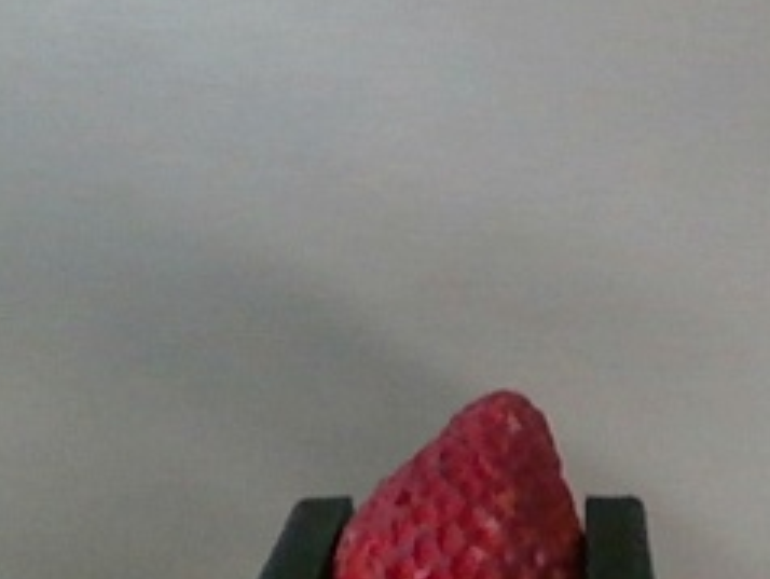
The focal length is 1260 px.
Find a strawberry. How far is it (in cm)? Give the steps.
Pixel: (461, 564)
Edges: (331, 562), (583, 562)
Size in the image = 583 - 331 = 252 px
Actual size ≈ 2.9 cm
Distance = focal length × actual size / size in the image = 1260 × 2.9 / 252 = 14.5 cm
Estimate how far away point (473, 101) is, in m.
0.261
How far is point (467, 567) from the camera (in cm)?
13.9
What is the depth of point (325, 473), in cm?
24.7
